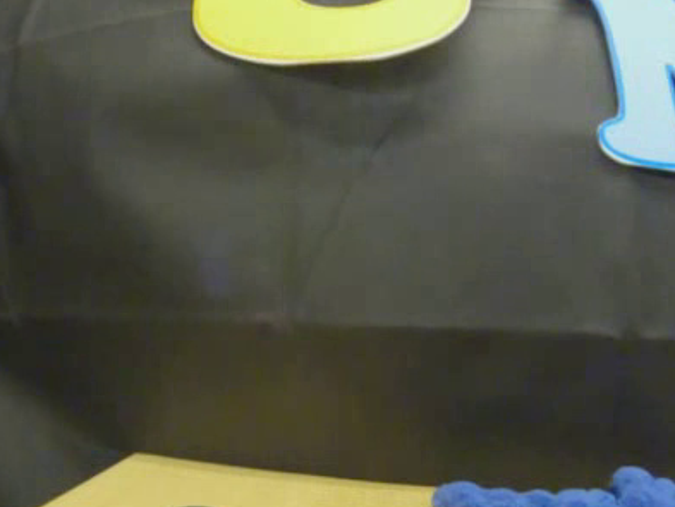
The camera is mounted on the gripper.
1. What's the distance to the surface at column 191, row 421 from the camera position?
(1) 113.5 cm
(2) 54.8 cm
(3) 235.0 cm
2
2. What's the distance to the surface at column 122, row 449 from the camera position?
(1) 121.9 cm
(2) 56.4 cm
2
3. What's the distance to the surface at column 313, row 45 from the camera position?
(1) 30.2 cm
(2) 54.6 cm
2
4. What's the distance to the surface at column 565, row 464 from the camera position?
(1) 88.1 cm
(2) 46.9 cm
2
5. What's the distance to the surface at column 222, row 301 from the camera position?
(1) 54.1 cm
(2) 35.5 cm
1
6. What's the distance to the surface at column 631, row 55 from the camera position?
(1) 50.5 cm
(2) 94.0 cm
1
